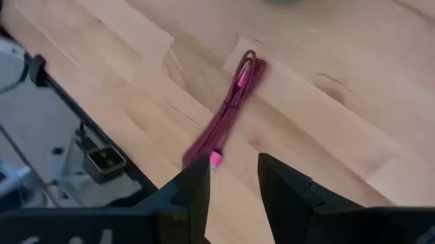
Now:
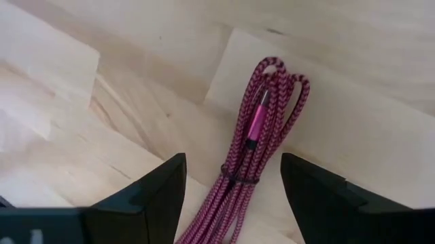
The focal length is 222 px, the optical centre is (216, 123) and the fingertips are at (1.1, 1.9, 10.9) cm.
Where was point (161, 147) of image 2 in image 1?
[195, 90]
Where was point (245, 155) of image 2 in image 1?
[234, 93]
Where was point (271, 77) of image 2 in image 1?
[250, 59]
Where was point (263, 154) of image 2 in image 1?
[243, 93]
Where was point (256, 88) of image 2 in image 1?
[244, 63]
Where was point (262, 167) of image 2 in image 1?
[242, 100]
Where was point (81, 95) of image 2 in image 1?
[156, 58]
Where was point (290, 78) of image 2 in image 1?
[258, 61]
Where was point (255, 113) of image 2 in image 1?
[242, 75]
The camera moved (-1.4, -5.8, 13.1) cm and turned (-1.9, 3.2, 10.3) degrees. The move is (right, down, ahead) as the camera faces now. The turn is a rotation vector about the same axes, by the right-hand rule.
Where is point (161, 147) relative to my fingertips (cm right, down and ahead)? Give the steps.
In image 1: (195, 90)
Lens distortion: small
Without the rotation = (195, 90) rotated by (1.9, -3.2, -10.3) degrees = (176, 88)
Shift in y = 88 - 147 = -59 px
Pixels from centre = 88 - 123 = -35 px
Depth = (focal length * move down - pixels from centre * move ahead) / shift = (222 * (-5.8) - (-35) * 13.1) / (-59) = (-1287.6 - (-458.5)) / (-59) = -829.1 / (-59) = 14.1 cm
Right of the camera = (x - centre x) * depth / focal length = (161 - 216) * 14.1 / 222 = -3.5 cm
Down from the camera = (y - centre y) * depth / focal length = (147 - 123) * 14.1 / 222 = 1.5 cm
From the fingertips = (right, down, depth) - fingertips = (-3.5, 1.5, 14.1) - (1.1, 1.9, 10.9) = (-4.6, -0.4, 3.2) cm
Is that point where the fingertips would close? no
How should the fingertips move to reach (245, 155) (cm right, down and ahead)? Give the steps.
In image 1: (234, 93)
Lens distortion: small
Without the rotation = (234, 93) rotated by (1.9, -3.2, -10.3) degrees = (215, 84)
Shift in y = 84 - 155 = -71 px
Pixels from centre = 84 - 123 = -39 px
Depth = (focal length * move down - pixels from centre * move ahead) / shift = (222 * (-5.8) - (-39) * 13.1) / (-71) = (-1287.6 - (-510.9)) / (-71) = -776.7 / (-71) = 10.9 cm
Right of the camera = (x - centre x) * depth / focal length = (245 - 216) * 10.9 / 222 = 1.4 cm
Down from the camera = (y - centre y) * depth / focal length = (155 - 123) * 10.9 / 222 = 1.6 cm
From the fingertips = (right, down, depth) - fingertips = (1.4, 1.6, 10.9) - (1.1, 1.9, 10.9) = (0.3, -0.3, 0.0) cm
Is that point where the fingertips would close? yes
